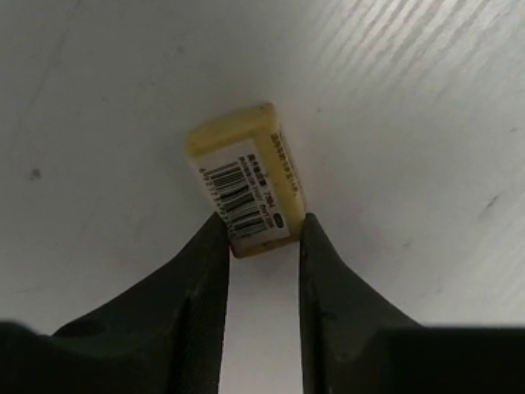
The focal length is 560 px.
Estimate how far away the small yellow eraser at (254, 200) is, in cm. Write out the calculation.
Real size ≈ 3.4 cm
Edges: (226, 116), (270, 247)
Size in pixels = √((270 - 226)² + (247 - 116)²) = 138 px
Distance = focal length × real size / size in pixels = 560 × 3.4 / 138 = 13.8 cm
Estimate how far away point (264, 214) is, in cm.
13.6
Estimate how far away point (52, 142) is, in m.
0.14
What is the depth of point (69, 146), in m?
0.14
